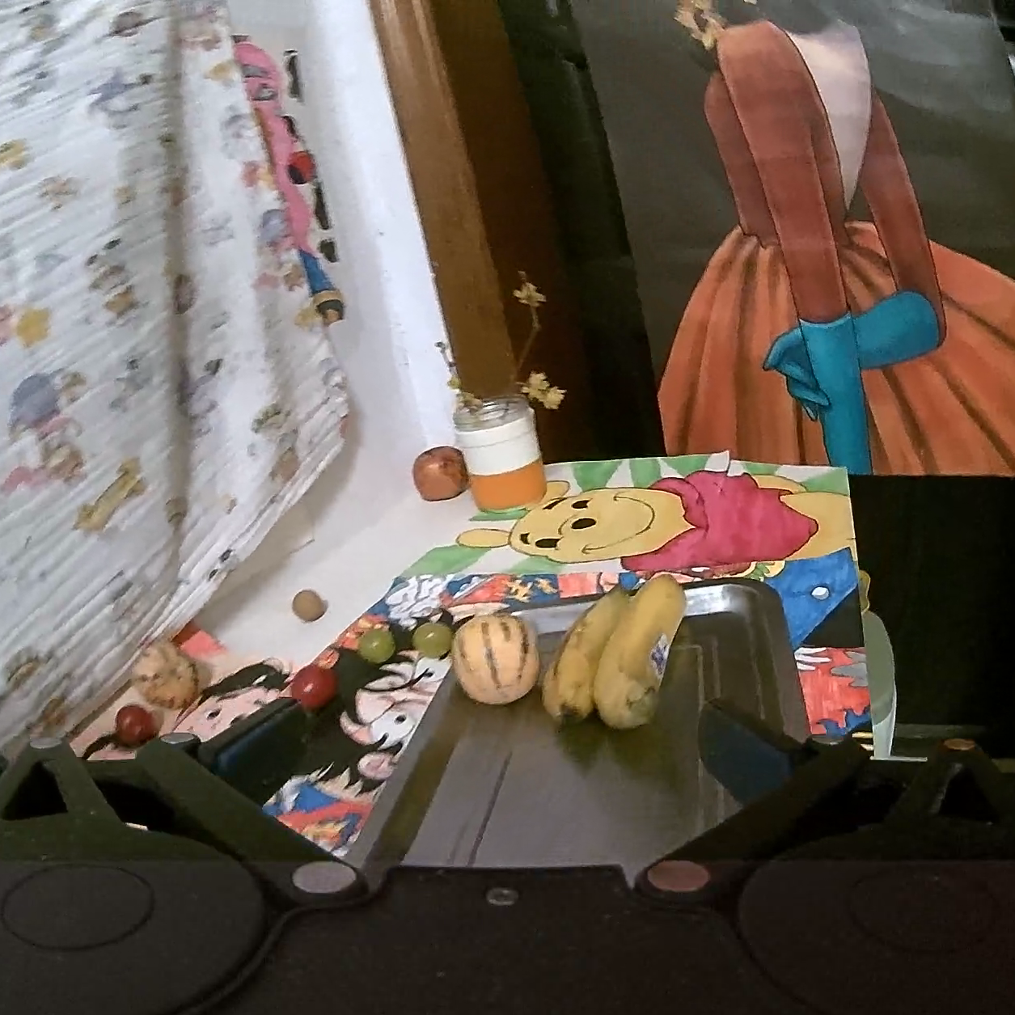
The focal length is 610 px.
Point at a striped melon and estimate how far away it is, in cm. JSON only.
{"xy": [493, 651], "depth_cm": 32.0}
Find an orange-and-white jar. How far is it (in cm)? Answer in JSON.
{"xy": [497, 443], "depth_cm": 58.8}
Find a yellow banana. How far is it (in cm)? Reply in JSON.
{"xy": [632, 666], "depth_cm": 29.4}
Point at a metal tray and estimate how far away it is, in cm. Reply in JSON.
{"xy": [488, 786], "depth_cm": 28.6}
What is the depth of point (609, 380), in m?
0.83
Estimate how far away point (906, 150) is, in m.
0.49
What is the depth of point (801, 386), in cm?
71.0
